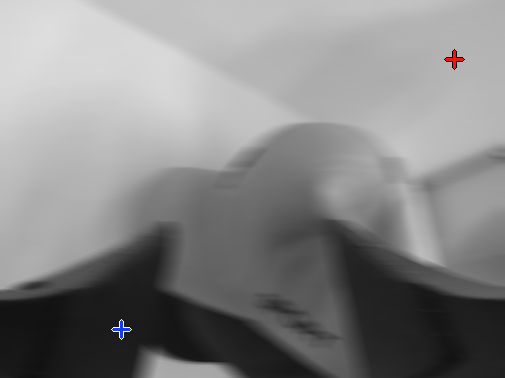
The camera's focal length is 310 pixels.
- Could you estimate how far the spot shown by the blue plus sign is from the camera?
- 9.2cm.
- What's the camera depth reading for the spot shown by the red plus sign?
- 55.8cm.
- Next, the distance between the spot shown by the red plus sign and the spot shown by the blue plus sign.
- 67.9cm.
